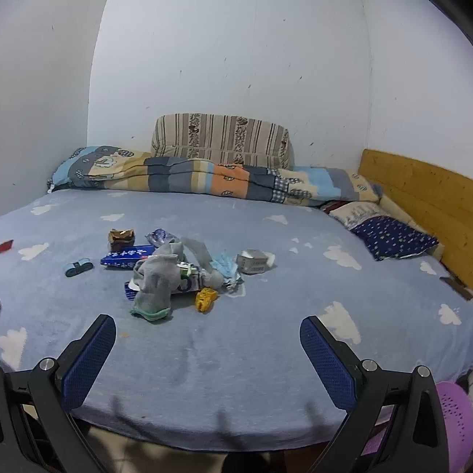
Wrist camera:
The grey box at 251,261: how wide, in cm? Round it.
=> Maybe 5 centimeters.
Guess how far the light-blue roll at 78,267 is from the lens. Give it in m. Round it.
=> About 0.40 meters.
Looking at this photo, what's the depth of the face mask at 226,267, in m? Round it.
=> It's roughly 0.43 meters from the lens.
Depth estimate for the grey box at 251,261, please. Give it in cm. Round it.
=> 44 centimeters from the camera.
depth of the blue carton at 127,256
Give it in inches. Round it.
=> Close to 17 inches.
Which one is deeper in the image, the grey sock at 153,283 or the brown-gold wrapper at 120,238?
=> Farther: the brown-gold wrapper
